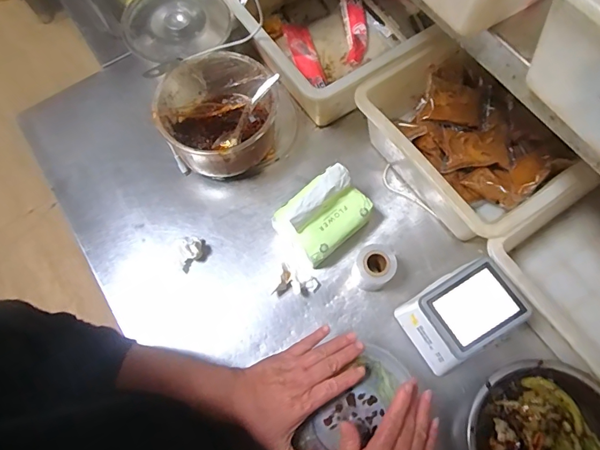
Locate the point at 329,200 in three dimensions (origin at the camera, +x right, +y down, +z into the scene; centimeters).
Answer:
(4.0, -3.4, 58.6)

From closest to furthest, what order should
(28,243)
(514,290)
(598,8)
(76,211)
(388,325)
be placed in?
1. (598,8)
2. (514,290)
3. (388,325)
4. (76,211)
5. (28,243)

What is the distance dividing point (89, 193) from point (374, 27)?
1.849ft

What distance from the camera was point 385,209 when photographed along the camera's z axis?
65.0 cm

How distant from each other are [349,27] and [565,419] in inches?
26.38

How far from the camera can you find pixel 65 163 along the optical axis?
68.9 cm

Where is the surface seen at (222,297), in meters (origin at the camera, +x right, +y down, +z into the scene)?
(-0.112, 0.104, 0.620)

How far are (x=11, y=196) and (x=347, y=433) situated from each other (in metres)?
1.597

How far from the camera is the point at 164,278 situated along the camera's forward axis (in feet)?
2.050

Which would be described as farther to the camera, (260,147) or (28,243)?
(28,243)

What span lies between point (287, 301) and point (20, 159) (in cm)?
144.9

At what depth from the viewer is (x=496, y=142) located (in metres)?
0.618

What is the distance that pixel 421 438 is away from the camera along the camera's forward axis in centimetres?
44.9

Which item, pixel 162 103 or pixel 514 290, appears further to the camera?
pixel 162 103

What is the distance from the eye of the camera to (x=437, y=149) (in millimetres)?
619

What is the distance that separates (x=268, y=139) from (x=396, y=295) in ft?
0.963

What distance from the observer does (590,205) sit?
629 mm

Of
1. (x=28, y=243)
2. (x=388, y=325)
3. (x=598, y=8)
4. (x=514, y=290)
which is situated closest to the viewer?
(x=598, y=8)

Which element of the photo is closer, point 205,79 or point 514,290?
point 514,290

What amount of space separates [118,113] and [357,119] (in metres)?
0.403

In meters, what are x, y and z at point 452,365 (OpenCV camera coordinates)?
(0.187, 0.172, 0.525)

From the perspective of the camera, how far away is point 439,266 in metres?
0.629

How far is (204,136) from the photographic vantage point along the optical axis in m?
0.680
